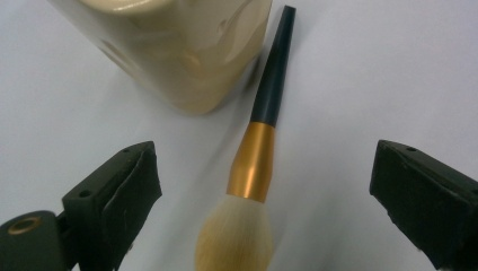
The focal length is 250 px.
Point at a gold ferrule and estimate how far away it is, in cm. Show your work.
Location: (251, 168)
Endpoints: (245, 197), (263, 123)
Size in the image = √((263 - 245)² + (197 - 123)²) = 76 px
Actual size ≈ 4.4 cm
Distance = focal length · actual size / size in the image = 250 · 4.4 / 76 = 14.5 cm
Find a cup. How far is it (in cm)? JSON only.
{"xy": [183, 43], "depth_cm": 8.0}
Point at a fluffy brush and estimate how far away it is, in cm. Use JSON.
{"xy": [235, 239], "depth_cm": 11.8}
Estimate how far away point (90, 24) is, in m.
0.074
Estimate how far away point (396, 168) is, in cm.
8.0
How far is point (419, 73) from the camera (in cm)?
17.5
